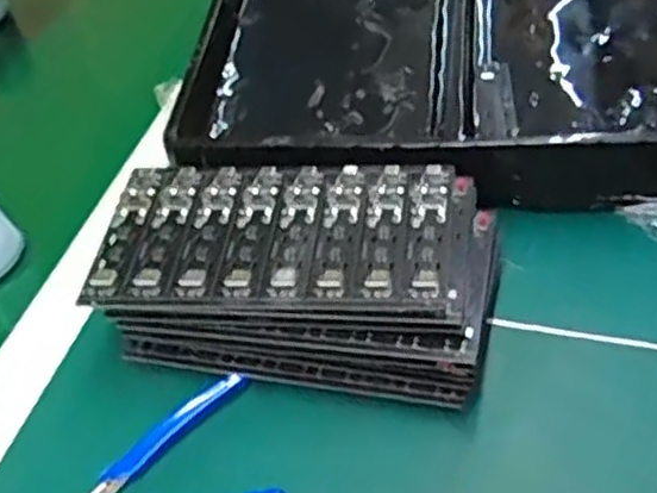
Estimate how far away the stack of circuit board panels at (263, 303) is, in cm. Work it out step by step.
Opposite edges: (102, 240), (495, 300)
Real size: about 23.0 cm
Size in the image = sqrt((495 - 102)^2 + (300 - 240)^2) = 398 px
Focal length: about 830 px
Depth = focal length * real size / size in the image = 830 * 23.0 / 398 = 48.0 cm
